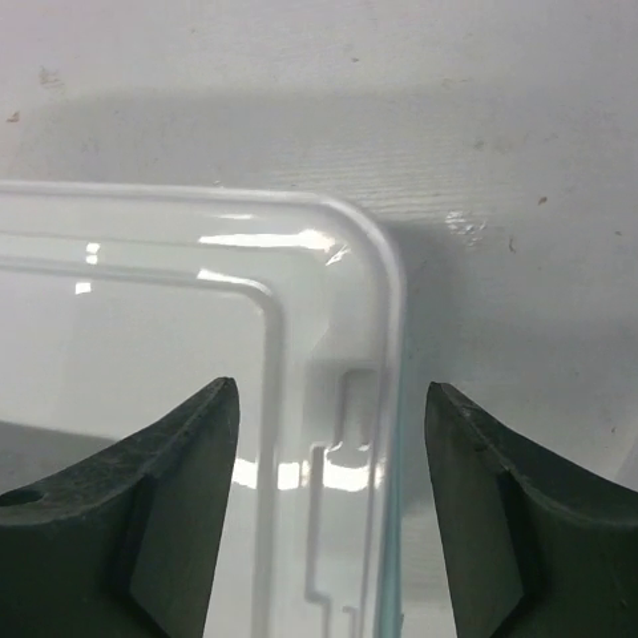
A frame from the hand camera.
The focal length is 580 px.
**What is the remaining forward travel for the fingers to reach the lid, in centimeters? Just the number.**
6.0

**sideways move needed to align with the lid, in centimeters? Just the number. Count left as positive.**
10.9

